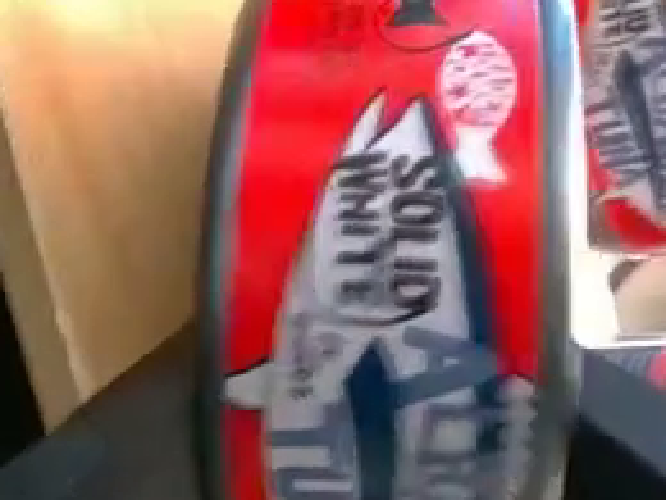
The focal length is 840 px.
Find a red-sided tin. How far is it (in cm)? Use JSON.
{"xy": [393, 367], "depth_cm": 7.6}
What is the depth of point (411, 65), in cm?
8.3
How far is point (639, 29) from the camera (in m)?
0.16
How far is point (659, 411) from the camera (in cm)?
7.5
